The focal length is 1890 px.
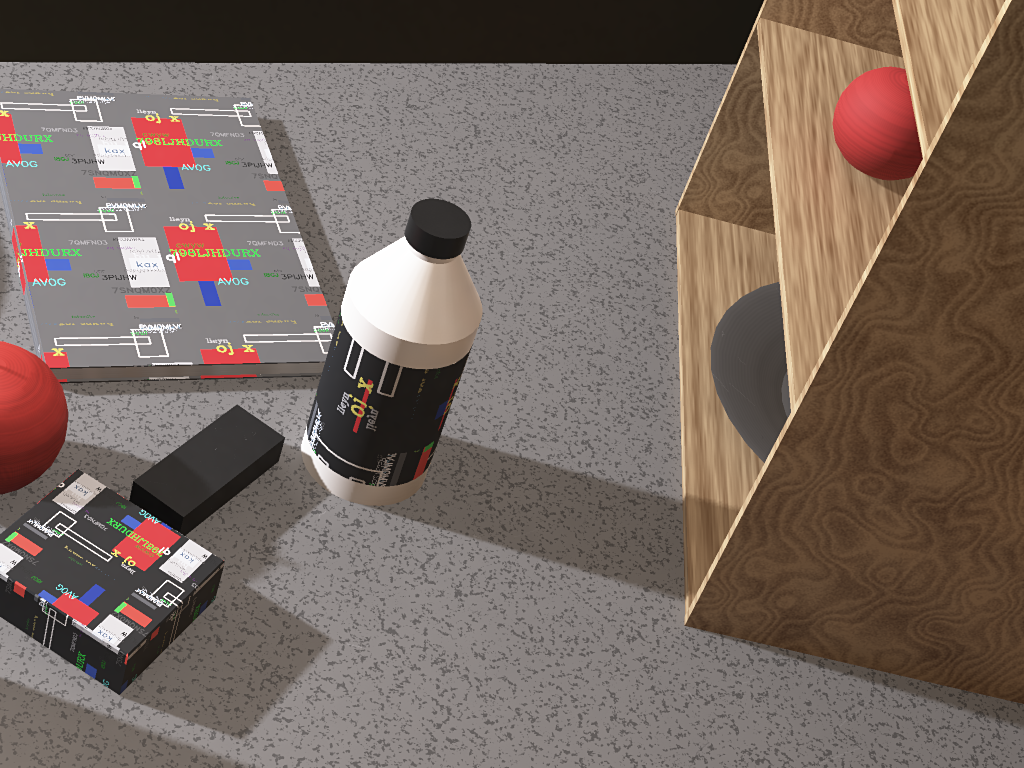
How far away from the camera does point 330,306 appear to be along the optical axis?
43.29 inches

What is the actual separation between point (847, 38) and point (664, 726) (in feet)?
1.53

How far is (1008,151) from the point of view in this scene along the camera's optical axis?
0.79 meters

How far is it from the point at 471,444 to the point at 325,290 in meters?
0.14

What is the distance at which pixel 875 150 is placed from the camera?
1029 mm

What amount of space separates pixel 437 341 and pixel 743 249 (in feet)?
1.26

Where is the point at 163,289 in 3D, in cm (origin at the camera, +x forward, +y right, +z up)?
(105.3, -19.4, 5.3)

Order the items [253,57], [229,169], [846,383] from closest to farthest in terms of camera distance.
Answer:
[846,383] < [229,169] < [253,57]

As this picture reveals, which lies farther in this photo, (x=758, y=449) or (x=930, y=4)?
(x=758, y=449)

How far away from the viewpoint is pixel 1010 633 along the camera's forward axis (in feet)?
3.22

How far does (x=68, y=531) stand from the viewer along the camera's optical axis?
2.902ft

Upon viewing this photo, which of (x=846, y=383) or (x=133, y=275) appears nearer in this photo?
(x=846, y=383)

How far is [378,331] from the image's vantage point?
917mm

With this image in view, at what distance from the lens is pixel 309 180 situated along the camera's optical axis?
1.18 metres

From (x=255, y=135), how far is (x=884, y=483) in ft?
1.56

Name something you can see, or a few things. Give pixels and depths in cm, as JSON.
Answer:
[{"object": "bottle", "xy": [395, 362], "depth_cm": 92.5}]

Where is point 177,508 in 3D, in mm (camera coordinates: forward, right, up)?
(929, -164, -61)

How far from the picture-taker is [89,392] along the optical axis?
1.00 m
